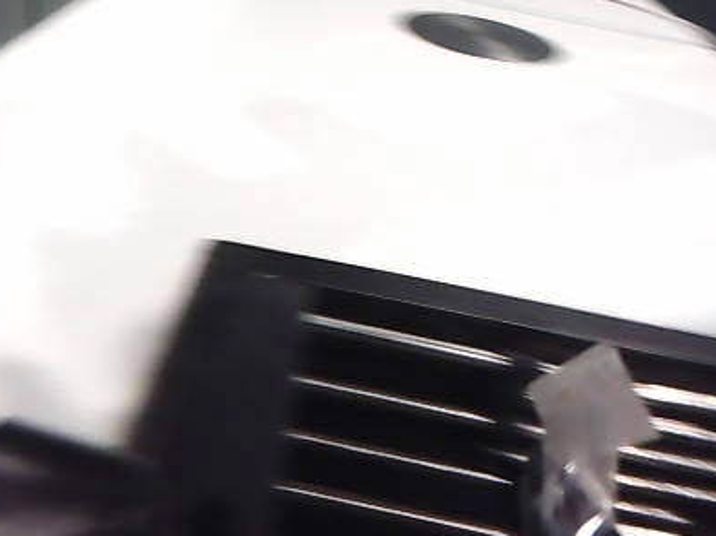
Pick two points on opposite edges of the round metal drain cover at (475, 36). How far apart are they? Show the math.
Physical size ≈ 15.4 cm
Edge pixels: (407, 19), (553, 56)
Apparent size = √((553 − 407)² + (56 − 19)²) = 151 px
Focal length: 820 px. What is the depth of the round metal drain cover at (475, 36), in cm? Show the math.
Depth = focal length × physical size ÷ apparent size = 820 × 15.4 ÷ 151 = 83.6 cm
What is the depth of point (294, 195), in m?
0.459
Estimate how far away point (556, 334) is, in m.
0.366
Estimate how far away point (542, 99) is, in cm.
69.5
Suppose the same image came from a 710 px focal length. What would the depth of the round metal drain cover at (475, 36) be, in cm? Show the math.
Depth = focal length × physical size ÷ apparent size = 710 × 15.4 ÷ 151 = 72.4 cm
